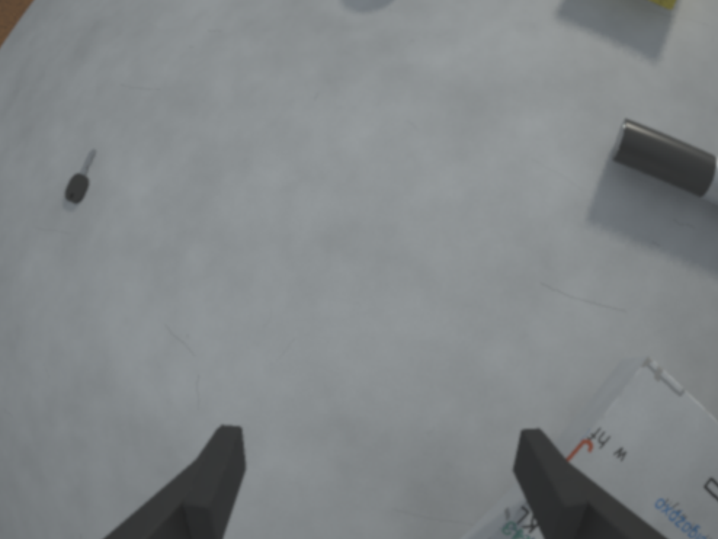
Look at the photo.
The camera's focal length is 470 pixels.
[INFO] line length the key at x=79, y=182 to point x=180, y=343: 136 mm
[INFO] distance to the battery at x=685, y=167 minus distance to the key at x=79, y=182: -99 mm
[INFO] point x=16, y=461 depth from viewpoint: 240 mm
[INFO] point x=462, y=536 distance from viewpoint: 174 mm
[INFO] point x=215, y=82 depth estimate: 257 mm
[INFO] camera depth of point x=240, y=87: 251 mm
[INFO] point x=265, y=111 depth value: 243 mm
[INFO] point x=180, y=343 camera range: 226 mm
